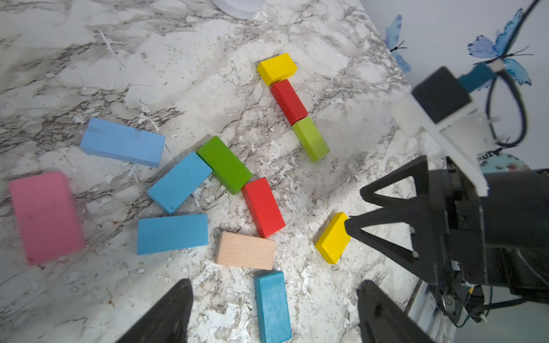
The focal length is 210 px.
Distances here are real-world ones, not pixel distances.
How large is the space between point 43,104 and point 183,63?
137 millimetres

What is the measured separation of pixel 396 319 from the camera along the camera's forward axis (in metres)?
0.066

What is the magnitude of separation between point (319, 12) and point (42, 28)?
43.7cm

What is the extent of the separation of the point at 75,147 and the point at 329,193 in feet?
0.954

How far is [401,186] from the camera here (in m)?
0.390

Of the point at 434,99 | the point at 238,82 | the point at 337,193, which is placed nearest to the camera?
the point at 434,99

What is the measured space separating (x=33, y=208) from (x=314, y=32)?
0.456 meters

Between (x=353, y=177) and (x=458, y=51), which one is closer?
(x=353, y=177)

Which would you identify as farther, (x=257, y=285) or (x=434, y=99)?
(x=257, y=285)

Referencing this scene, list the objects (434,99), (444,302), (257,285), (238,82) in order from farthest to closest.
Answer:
(444,302)
(238,82)
(257,285)
(434,99)

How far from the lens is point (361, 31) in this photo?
49.7 centimetres

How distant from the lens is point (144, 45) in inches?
9.40

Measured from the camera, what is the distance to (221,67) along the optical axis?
10.99 inches

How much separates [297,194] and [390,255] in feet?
0.428

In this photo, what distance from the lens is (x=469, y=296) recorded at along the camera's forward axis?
0.364 metres

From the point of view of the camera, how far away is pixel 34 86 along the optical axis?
0.182 meters

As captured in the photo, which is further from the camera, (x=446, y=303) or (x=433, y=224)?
(x=446, y=303)

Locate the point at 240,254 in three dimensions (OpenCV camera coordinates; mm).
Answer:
(-34, 79, 209)

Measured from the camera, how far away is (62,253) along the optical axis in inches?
5.92

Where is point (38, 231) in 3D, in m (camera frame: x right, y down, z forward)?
(-0.171, 0.040, 0.147)

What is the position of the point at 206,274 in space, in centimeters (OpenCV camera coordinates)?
(-6.8, 9.5, 20.3)

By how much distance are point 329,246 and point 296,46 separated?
316 mm

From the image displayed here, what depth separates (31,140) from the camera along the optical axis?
0.563 ft
